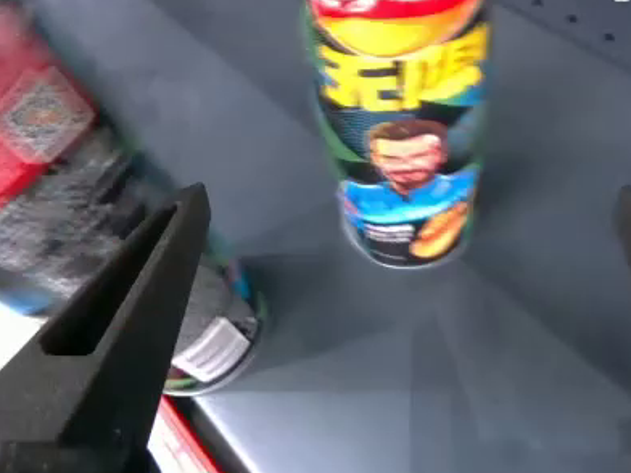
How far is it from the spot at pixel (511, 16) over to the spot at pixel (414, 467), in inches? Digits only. 11
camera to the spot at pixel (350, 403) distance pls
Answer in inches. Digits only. 9
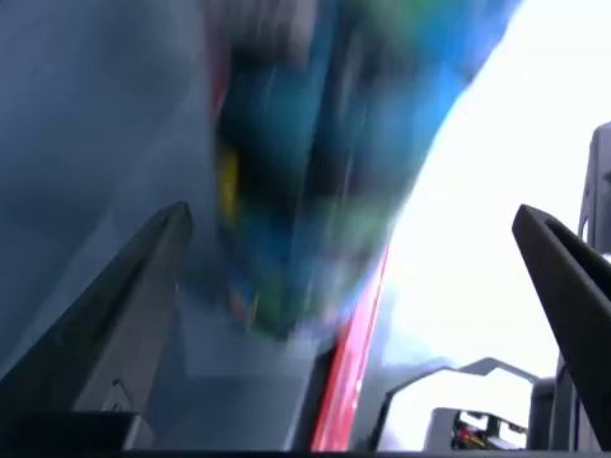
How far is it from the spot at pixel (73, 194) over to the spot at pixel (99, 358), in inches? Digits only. 8
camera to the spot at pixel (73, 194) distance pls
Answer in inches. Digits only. 9
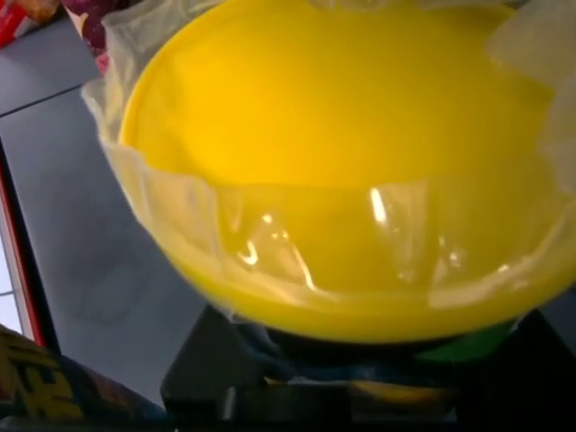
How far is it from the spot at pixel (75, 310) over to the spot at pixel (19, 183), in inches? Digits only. 6
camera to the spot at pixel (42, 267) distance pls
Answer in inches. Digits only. 12
